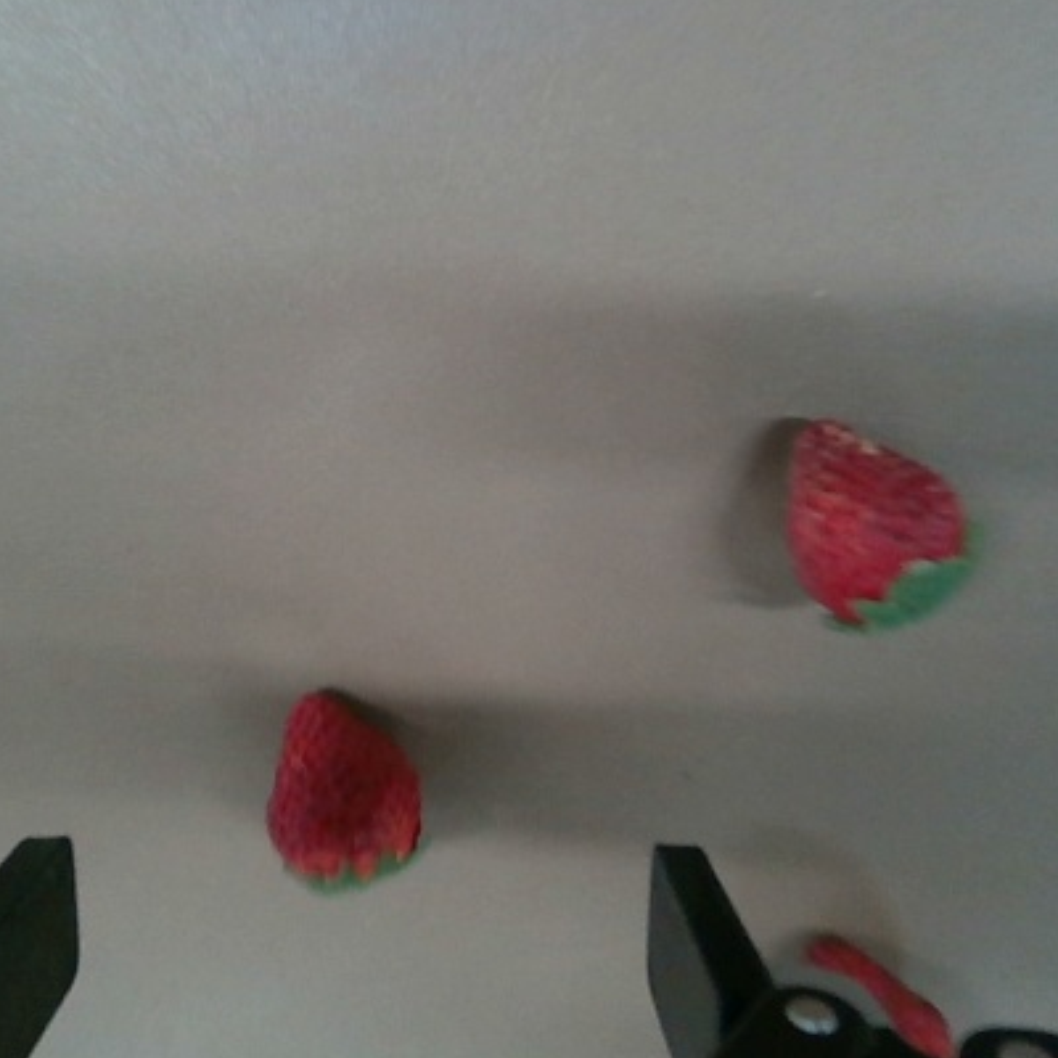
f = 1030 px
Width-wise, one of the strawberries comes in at 3.0 cm.
